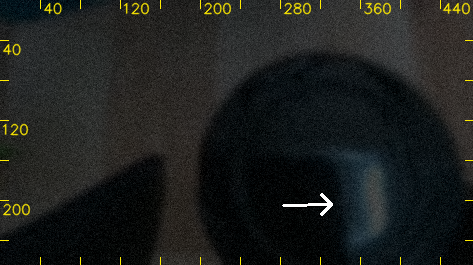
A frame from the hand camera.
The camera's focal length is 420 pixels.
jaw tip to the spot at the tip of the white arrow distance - 46 millimeters.
